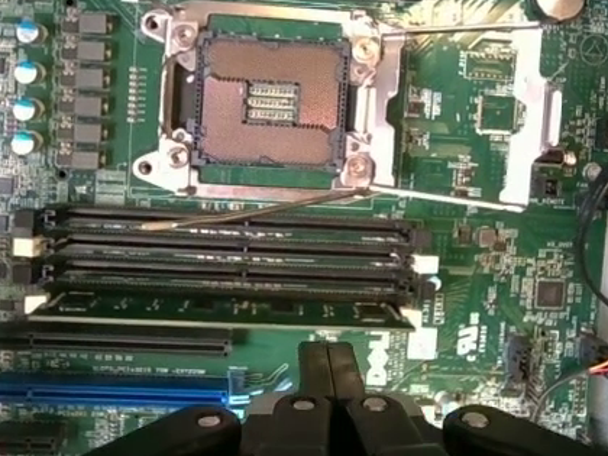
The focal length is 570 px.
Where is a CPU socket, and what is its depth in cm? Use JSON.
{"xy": [252, 97], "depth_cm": 22.3}
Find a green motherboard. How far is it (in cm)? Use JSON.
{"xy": [494, 314], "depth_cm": 23.6}
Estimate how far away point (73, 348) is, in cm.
21.6
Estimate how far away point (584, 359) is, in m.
0.23
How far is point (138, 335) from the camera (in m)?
0.21
